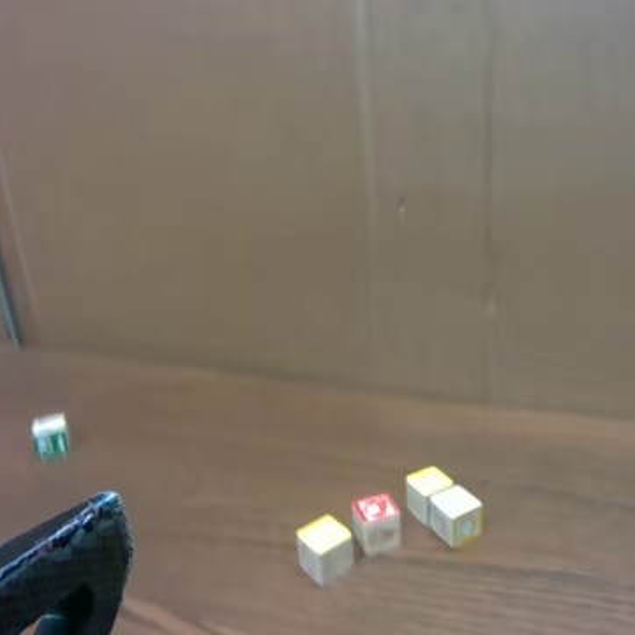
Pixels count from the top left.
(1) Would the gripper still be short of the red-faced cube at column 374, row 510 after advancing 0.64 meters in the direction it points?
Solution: No.
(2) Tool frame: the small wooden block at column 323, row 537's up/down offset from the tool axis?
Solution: Down: 0.248 meters.
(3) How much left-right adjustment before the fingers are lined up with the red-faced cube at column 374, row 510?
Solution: Left: 0.023 meters.
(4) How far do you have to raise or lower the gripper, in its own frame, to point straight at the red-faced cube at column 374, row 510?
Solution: Down: 0.250 meters.
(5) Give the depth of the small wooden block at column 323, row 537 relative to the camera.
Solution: 0.414 meters.
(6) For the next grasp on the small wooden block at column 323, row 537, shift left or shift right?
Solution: Left.
